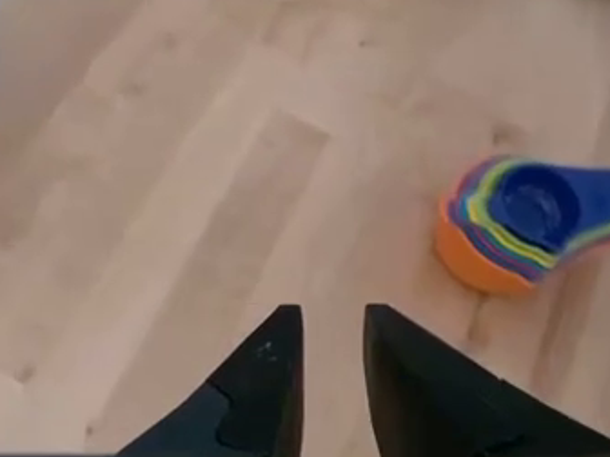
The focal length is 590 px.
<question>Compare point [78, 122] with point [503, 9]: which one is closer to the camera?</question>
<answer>Point [78, 122].</answer>
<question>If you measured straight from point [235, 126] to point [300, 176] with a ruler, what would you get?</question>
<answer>6.2 cm.</answer>
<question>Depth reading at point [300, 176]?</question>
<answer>42.3 cm.</answer>
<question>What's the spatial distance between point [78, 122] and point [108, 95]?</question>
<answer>3.0 cm.</answer>
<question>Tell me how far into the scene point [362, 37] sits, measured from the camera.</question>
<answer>47.8 cm.</answer>
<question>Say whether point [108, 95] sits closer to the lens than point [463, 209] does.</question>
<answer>No.</answer>
